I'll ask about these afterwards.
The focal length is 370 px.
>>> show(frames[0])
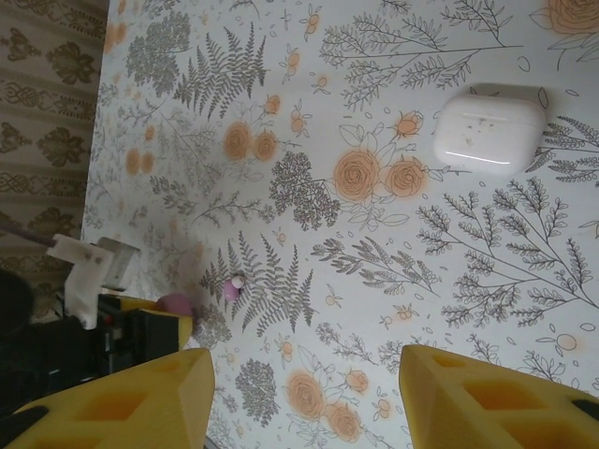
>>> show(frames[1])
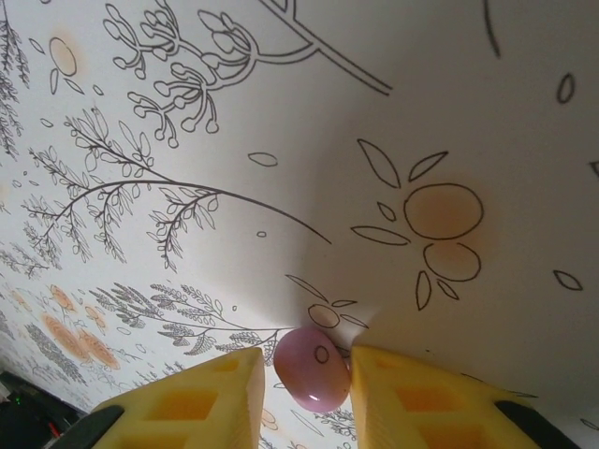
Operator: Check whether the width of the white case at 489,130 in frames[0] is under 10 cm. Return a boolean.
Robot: True
